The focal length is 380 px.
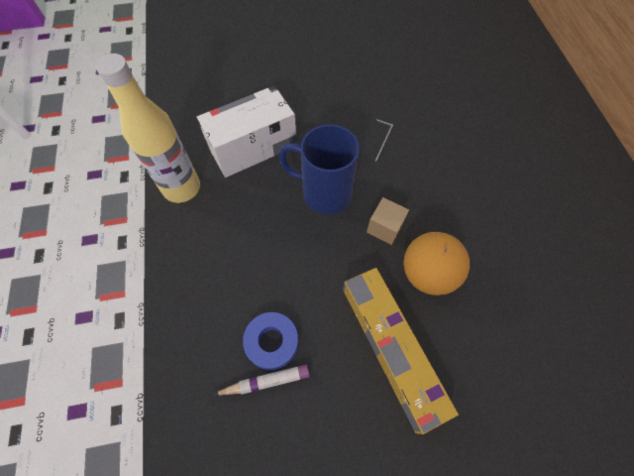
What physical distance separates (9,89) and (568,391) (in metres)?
2.00

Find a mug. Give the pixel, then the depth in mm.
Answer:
(325, 155), 574 mm

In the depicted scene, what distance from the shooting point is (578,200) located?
0.60 metres

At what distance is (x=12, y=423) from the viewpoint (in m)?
1.01

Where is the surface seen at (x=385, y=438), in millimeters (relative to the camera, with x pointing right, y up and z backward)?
(82, -238, -457)

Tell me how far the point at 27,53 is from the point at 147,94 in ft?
4.52

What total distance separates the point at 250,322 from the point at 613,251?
0.53 meters

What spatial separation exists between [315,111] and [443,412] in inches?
19.81

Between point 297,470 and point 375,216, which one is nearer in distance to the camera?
point 297,470

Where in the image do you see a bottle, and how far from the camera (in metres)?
(150,132), 0.462 metres

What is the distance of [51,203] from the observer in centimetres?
129.1

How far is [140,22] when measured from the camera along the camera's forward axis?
1684 mm

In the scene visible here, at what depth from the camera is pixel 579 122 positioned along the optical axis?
0.67 meters

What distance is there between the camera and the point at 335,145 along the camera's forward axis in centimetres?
55.2

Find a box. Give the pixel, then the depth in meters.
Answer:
(399, 352), 0.464 meters

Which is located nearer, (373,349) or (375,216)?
(373,349)

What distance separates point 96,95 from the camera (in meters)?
1.50

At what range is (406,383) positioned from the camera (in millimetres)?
449

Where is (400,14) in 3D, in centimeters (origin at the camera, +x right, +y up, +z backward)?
(17.1, 45.7, -78.6)

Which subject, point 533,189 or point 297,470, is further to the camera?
point 533,189
